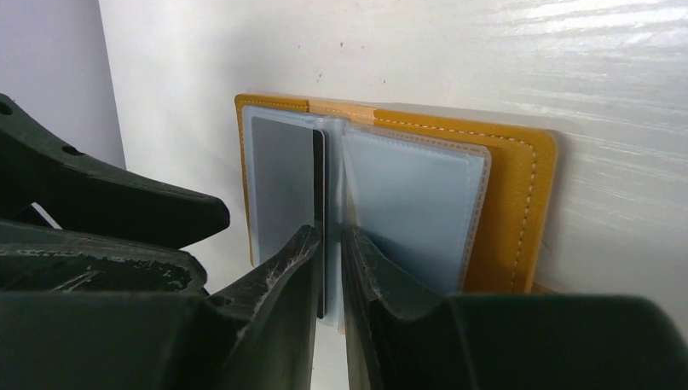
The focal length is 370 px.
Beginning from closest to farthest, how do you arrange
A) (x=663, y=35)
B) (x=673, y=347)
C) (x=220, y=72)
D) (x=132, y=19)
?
(x=673, y=347) → (x=663, y=35) → (x=220, y=72) → (x=132, y=19)

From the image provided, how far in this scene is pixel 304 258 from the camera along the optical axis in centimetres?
10.7

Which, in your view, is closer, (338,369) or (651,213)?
(651,213)

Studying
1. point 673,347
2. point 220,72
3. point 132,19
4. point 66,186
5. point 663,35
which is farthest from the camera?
point 132,19

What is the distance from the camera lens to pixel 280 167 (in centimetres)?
17.0

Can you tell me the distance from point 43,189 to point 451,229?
181 millimetres

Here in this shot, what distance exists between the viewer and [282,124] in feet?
0.536

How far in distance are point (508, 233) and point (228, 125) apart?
18.4 cm

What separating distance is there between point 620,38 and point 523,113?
2.4cm

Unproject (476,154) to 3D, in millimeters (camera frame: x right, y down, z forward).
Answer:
(36, -11, 99)

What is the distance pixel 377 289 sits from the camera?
0.082m

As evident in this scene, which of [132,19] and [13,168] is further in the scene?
[132,19]

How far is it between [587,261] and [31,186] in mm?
218

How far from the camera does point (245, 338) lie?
4.6 cm

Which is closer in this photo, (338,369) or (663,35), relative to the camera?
(663,35)

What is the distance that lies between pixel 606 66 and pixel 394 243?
7.6 cm

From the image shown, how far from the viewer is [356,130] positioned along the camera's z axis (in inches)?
5.24

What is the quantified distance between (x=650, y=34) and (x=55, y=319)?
105mm

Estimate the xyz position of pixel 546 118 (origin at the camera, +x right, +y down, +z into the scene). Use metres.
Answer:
(0.050, -0.019, 0.091)

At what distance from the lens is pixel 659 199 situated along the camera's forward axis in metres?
0.077

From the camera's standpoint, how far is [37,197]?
16.7 centimetres

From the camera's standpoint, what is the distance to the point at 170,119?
0.319 meters

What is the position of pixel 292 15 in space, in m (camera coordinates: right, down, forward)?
(-0.022, -0.078, 0.158)
